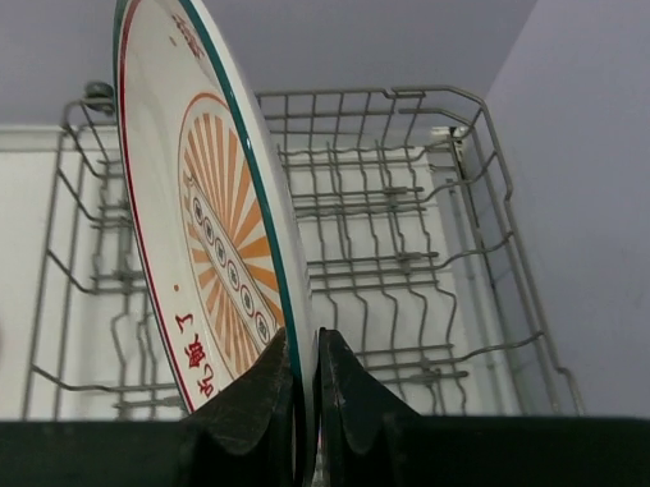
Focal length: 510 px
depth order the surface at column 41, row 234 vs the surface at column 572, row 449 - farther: the surface at column 41, row 234
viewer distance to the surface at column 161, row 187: 23.2 cm
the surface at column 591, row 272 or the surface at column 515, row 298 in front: the surface at column 591, row 272
